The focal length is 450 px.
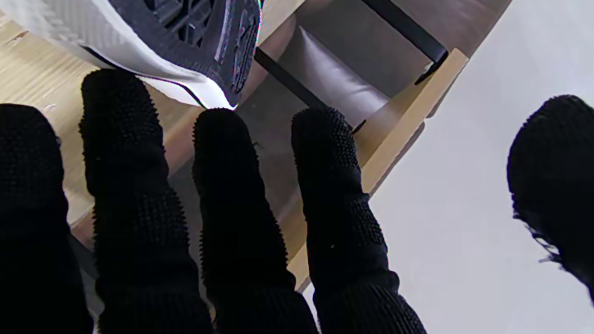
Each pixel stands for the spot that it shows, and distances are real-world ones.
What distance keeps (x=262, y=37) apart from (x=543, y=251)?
1.289ft

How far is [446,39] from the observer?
0.604 metres

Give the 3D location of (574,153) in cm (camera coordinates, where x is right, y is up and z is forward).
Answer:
(4.4, 0.2, 7.6)

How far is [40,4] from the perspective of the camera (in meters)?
0.067

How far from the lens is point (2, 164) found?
86mm

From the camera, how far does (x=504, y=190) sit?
0.549 metres

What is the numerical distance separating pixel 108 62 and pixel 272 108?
43.8 centimetres

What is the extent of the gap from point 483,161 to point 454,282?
0.149 m

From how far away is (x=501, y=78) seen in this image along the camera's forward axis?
0.601 metres

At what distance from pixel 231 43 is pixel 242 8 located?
0.59 inches

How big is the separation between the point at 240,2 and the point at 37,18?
87 millimetres

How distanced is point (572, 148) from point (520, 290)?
49.4 centimetres

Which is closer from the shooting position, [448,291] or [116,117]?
[116,117]

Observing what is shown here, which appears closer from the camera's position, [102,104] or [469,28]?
[102,104]

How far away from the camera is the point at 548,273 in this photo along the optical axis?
0.524 metres

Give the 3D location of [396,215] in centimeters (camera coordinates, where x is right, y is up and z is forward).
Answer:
(10.8, -5.2, 51.9)

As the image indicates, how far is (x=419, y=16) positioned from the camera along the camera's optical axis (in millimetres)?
607

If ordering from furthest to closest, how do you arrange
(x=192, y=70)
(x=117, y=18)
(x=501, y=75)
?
(x=501, y=75) > (x=192, y=70) > (x=117, y=18)

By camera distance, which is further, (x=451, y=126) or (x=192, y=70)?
(x=451, y=126)

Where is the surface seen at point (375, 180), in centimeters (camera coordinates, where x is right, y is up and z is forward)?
(4.7, -0.7, 28.6)

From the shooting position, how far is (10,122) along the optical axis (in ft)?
0.287

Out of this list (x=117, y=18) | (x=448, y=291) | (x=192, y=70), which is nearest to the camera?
(x=117, y=18)

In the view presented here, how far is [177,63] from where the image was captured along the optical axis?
106 mm
